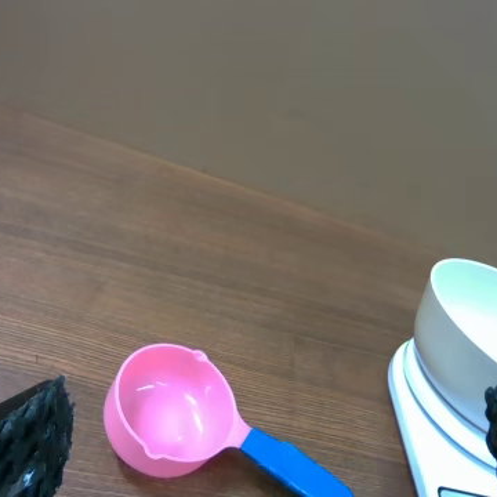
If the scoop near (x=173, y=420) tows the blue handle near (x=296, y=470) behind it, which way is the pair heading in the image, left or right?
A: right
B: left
B
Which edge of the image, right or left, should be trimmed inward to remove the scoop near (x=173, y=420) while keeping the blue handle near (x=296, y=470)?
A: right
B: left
B
